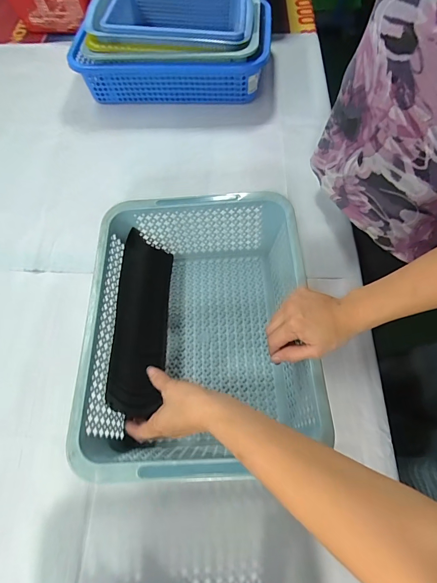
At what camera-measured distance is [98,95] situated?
2.718 ft

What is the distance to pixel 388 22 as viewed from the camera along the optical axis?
38.3 centimetres

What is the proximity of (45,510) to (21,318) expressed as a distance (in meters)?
0.30

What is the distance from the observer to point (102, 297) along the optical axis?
1.523 feet

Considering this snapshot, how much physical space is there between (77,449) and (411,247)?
55.1 centimetres

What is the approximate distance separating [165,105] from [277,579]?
93.8cm

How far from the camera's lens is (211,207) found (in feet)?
1.73

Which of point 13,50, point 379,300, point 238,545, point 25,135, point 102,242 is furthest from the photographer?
point 13,50

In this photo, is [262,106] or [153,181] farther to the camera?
[262,106]

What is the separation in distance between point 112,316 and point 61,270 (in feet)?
0.70

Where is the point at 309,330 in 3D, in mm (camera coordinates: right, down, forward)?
(103, 45, 378)

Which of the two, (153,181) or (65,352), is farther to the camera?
(153,181)

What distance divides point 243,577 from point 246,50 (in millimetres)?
926

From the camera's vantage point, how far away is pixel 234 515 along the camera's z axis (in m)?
0.43

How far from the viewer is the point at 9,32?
1033mm

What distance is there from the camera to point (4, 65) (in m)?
0.98

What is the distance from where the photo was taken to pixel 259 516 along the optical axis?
42.1 cm

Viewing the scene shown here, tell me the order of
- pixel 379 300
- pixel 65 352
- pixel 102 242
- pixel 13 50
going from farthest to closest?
pixel 13 50, pixel 65 352, pixel 102 242, pixel 379 300

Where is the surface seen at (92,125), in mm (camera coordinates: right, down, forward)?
(-311, -409, 824)

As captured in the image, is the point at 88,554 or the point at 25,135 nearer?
the point at 88,554

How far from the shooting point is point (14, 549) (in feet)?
1.40

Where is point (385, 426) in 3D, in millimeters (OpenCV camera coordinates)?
(232, 187, 464)

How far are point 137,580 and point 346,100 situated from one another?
68.8 cm
